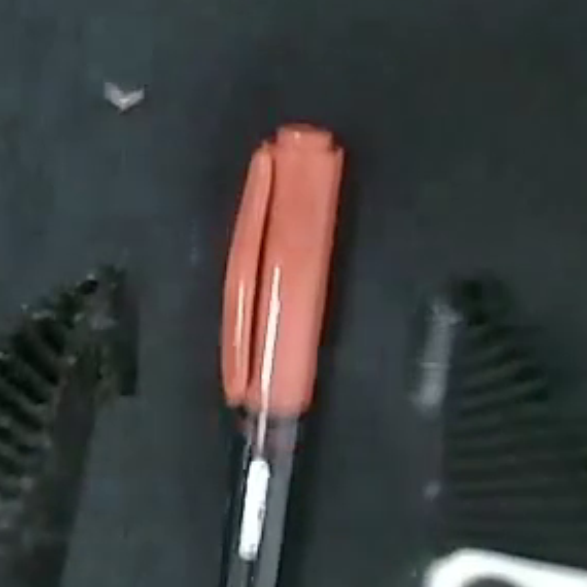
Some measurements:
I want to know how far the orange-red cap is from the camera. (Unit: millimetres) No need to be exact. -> 138
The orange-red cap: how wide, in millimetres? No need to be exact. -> 15
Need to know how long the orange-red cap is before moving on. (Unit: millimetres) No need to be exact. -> 43
